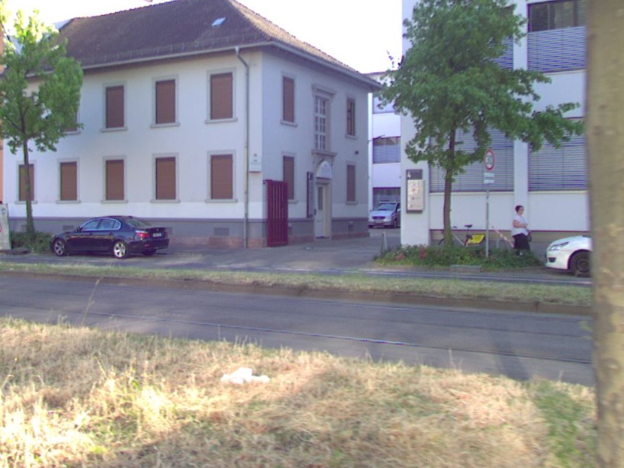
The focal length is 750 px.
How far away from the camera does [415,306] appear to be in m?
12.8

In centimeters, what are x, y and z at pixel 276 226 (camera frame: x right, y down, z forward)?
(-147, -28, 3042)

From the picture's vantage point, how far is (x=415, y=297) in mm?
13085

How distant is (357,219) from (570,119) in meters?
17.6

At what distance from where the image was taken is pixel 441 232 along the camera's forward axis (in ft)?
88.7

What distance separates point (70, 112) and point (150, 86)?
5.07m

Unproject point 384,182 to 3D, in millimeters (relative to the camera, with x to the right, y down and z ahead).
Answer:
(5343, -3843, 58813)

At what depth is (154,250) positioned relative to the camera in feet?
84.9

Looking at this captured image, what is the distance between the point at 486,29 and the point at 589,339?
12316 millimetres

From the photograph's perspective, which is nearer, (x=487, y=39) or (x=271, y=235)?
(x=487, y=39)

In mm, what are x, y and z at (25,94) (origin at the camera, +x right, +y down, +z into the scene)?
(-11417, -5417, 28379)

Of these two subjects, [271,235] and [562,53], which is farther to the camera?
[271,235]

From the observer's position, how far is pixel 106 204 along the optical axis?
3284 centimetres

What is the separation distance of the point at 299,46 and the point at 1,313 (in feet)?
74.5

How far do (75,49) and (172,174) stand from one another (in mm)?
9615

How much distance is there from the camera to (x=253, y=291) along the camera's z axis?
1435 centimetres

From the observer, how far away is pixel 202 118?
30.6 meters

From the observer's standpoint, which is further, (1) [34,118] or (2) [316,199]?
(2) [316,199]

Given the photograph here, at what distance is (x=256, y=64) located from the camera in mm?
29456

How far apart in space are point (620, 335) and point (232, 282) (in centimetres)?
709

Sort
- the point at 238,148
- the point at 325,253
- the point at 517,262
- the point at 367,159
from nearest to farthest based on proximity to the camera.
the point at 517,262
the point at 325,253
the point at 238,148
the point at 367,159

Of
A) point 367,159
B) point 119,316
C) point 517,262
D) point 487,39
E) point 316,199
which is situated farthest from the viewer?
point 367,159

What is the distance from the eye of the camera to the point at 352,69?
130ft
